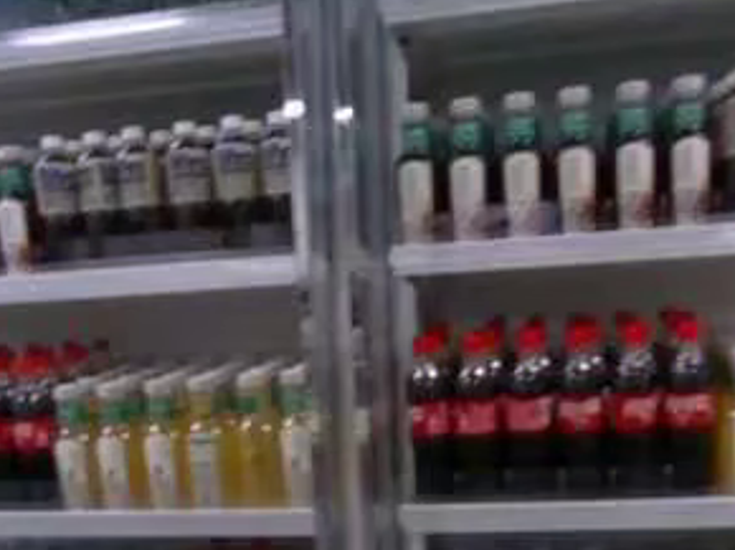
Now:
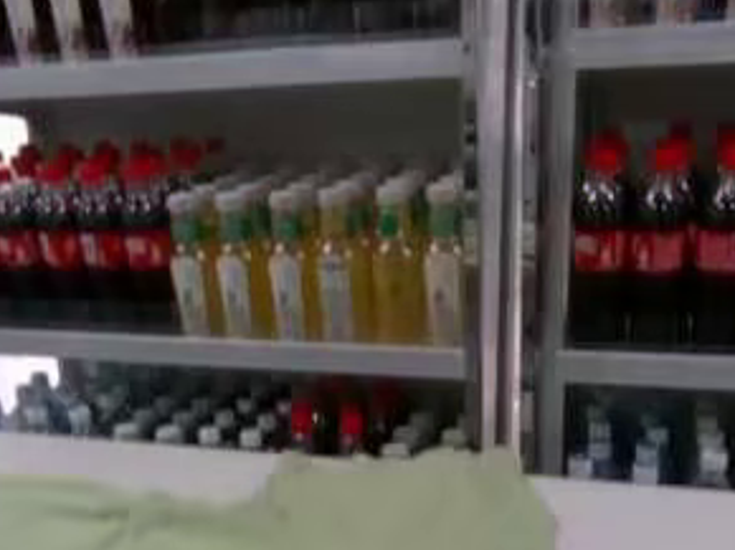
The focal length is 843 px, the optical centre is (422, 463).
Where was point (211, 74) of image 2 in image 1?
[95, 286]
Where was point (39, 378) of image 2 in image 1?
out of view
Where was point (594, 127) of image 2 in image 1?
[430, 322]
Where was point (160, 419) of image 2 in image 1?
out of view
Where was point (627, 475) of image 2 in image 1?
out of view
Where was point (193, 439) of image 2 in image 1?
out of view
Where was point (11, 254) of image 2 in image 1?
out of view
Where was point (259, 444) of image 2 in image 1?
out of view
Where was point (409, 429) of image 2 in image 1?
out of view
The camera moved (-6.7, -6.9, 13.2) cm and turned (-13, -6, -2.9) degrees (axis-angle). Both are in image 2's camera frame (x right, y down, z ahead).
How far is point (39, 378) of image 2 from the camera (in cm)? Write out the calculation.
Match in image 1: out of view, so can't triangulate
Depth ≈ 147.7 cm
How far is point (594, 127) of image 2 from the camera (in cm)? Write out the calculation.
Match in image 1: (430, 322)
Lens distortion: small
Corrected for the turn = (430, 322) rotated by (13, 6, 2.9) degrees = (535, 115)
Disparity in x = 535 - 594 = -59 px
Pixels from centre = 535 - 422 = 113 px
Depth = (focal length * move right - pixels from centre * move ahead) / disparity = (843 * (-6.7) - 113 * 13.2) / (-59) = (-5648.1 - 1491.6) / (-59) = -7139.7 / (-59) = 121.0 cm
